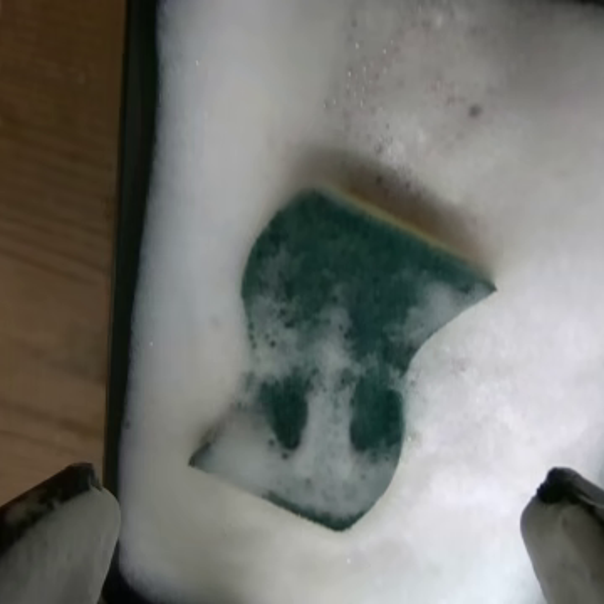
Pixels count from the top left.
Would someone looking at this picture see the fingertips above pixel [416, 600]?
Yes.
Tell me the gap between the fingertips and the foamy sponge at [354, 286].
Approximately 103 millimeters.
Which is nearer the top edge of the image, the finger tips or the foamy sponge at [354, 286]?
The foamy sponge at [354, 286].
